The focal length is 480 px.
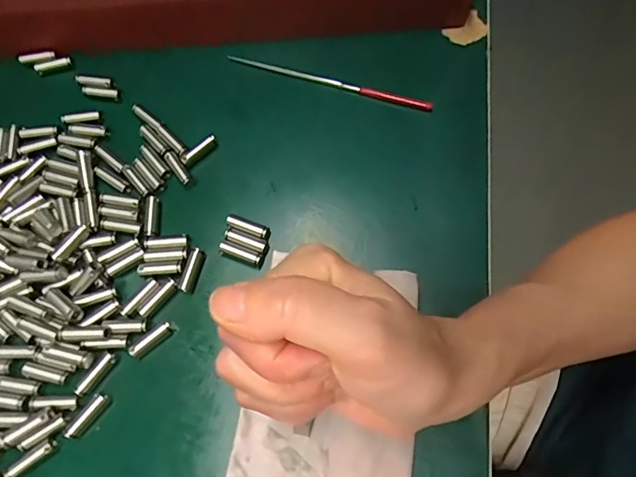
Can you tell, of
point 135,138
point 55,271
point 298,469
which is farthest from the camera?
point 135,138

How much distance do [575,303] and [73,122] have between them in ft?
1.002

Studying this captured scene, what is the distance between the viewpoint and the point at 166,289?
0.261 metres

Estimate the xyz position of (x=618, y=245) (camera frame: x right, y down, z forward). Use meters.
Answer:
(0.155, 0.004, 0.245)

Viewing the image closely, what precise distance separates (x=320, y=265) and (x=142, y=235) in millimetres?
148

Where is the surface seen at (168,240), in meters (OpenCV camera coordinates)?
(-0.085, 0.001, 0.270)

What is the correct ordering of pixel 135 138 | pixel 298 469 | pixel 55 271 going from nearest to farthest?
1. pixel 298 469
2. pixel 55 271
3. pixel 135 138

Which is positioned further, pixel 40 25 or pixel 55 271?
pixel 40 25

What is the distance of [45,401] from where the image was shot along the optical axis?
0.244 m

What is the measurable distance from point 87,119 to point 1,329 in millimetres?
135

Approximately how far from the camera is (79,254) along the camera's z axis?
27.3cm

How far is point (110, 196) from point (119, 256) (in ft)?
0.127

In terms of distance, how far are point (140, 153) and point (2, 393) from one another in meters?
0.151

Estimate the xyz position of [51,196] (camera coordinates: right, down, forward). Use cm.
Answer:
(-16.1, -2.5, 28.6)

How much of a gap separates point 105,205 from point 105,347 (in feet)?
0.274

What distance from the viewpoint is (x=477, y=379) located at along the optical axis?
170mm

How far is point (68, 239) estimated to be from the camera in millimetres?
268

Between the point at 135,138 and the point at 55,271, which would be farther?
the point at 135,138

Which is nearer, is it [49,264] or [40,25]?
[49,264]

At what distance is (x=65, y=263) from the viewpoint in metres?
0.268

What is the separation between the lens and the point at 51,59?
31.8 centimetres

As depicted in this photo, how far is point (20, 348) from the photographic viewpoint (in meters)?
0.255

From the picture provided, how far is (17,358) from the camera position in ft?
0.832
